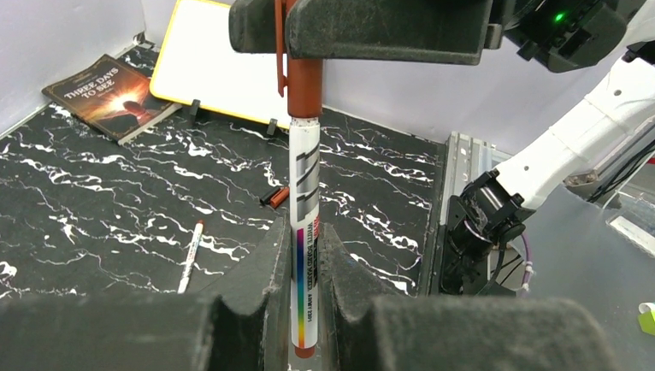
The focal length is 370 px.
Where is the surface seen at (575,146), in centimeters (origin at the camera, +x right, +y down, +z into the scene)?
(28.7, -4.5, 43.8)

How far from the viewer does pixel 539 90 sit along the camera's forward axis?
0.68m

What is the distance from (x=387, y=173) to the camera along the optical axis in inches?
27.19

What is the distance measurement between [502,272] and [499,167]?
18.8 centimetres

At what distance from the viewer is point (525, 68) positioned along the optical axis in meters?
0.66

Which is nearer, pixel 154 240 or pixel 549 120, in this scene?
pixel 154 240

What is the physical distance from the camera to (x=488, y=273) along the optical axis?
1.896ft

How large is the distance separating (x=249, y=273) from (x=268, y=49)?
0.222ft

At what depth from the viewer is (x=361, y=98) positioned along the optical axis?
802 millimetres

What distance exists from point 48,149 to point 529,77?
0.83 metres

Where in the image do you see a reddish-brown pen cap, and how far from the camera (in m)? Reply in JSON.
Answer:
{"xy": [303, 86], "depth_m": 0.105}

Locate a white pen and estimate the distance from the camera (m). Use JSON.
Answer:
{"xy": [306, 189], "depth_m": 0.120}

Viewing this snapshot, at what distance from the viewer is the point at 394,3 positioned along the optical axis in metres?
0.11

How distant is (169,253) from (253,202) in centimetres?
14.8

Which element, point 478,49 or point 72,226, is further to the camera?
point 72,226

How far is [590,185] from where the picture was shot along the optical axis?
2.468 ft

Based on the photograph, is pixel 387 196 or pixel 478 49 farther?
pixel 387 196

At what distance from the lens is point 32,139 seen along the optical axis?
0.58 meters

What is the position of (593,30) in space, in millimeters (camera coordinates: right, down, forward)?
(159, -93, 226)
